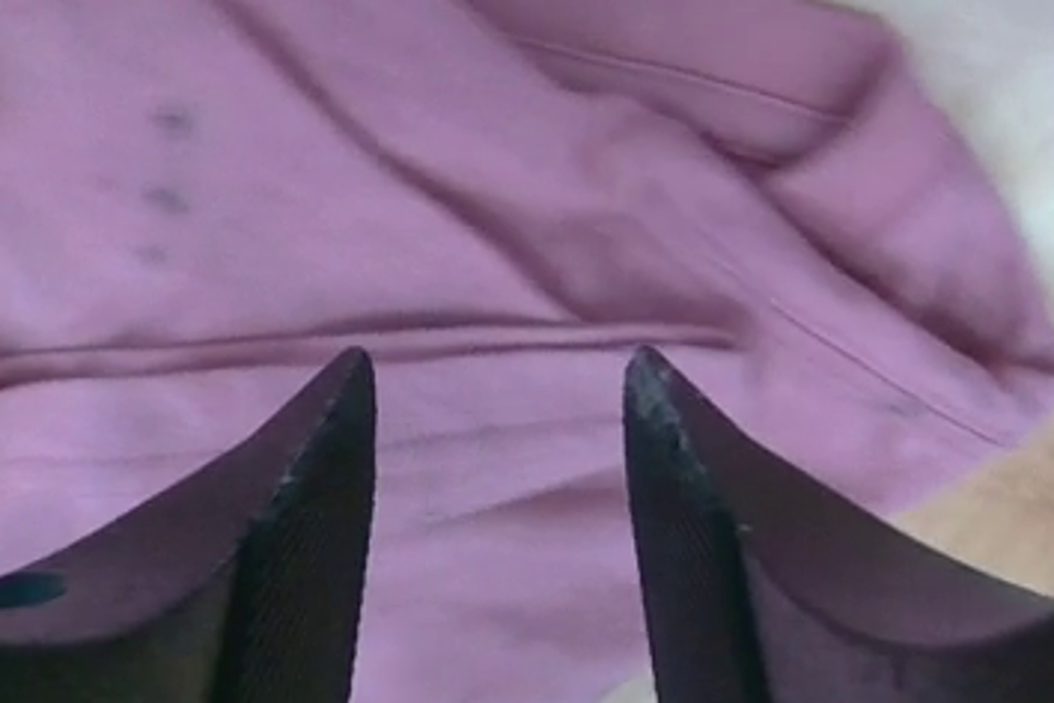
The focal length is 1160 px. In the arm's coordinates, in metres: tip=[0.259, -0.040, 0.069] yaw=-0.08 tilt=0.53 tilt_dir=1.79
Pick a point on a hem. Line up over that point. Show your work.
Hem: at (471, 344)
Where the gripper would land: (555, 229)
Gap right in the picture ≈ -0.015 m
Gap up in the picture ≈ -0.022 m
Picture right, in the arm's axes = (cos(yaw), sin(yaw)) = (cos(-0.08), sin(-0.08)) = (0.997, -0.080)
Picture up, in the arm's axes = (-sin(yaw), cos(yaw)) = (0.080, 0.997)
Move = gap right × picture right + gap up × picture up = -0.015 × (0.997, -0.080) + (-0.022) × (0.080, 0.997) = (-0.017, -0.021) m
New position = tip + move = (0.259, -0.040) + (-0.017, -0.021) = (0.242, -0.061) m
Distance to move = √((-0.017)² + (-0.021)²) = 0.027 m
Lined up already (within 0.02 m)? 0.027 ≥ 0.02, so no
